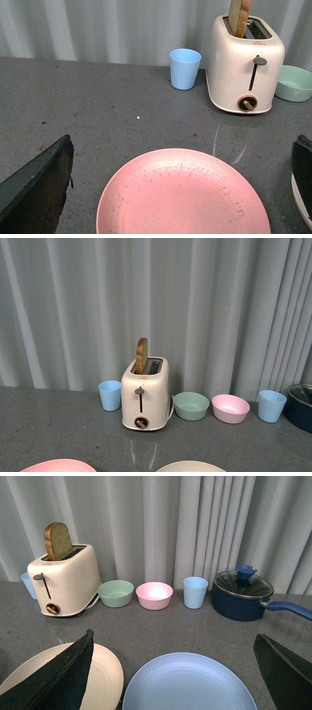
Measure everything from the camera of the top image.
> Could you tell me the side and height adjustment to line the gripper up with the pink plate at (184, 200)?
0.032 m to the right, 0.272 m down
> How far is the pink plate at (184, 200) from where the picture was taken?
0.394 m
